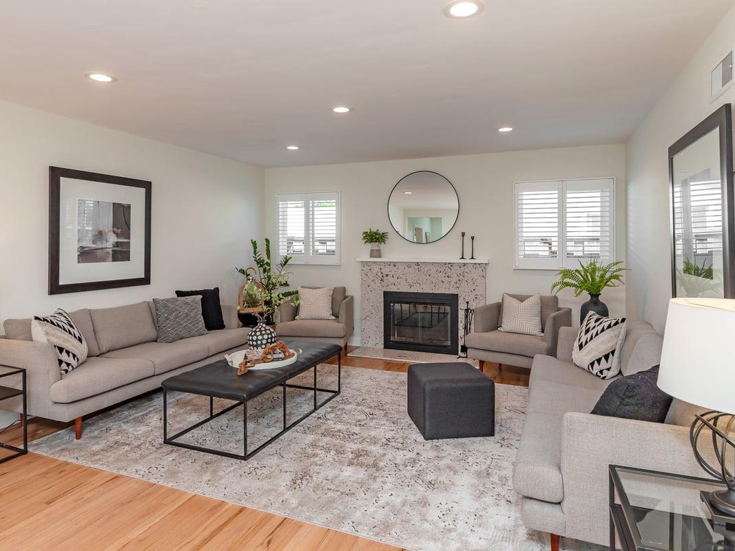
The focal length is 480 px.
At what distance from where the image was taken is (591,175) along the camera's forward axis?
18.5 ft

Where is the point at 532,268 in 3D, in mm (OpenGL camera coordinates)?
(1973, 78, -5868)

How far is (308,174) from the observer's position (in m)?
6.90

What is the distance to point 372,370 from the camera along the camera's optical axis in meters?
5.47

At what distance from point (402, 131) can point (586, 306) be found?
2566 millimetres

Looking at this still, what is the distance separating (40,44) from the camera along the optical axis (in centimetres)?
263

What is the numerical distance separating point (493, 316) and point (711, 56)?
10.9ft

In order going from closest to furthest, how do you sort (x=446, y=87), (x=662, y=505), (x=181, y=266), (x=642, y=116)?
(x=662, y=505), (x=446, y=87), (x=642, y=116), (x=181, y=266)

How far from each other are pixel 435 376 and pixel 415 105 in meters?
2.13

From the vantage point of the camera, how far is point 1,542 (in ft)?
7.29

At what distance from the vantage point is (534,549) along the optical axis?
2.22 meters

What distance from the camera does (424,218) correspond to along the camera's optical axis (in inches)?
250

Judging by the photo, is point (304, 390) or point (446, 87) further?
point (304, 390)

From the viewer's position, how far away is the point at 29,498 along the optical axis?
2.62 m

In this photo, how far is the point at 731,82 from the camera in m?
2.37

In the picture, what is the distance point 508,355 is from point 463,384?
1645mm

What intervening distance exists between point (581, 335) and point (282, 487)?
8.58 feet

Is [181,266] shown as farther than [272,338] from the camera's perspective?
Yes

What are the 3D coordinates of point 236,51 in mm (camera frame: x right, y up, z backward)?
(-754, 1290, -2758)

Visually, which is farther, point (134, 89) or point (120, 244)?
point (120, 244)

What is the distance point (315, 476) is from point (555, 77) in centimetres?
302

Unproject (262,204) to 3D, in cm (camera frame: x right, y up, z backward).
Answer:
(-156, 105, -710)

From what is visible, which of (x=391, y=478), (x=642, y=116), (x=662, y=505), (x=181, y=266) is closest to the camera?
(x=662, y=505)
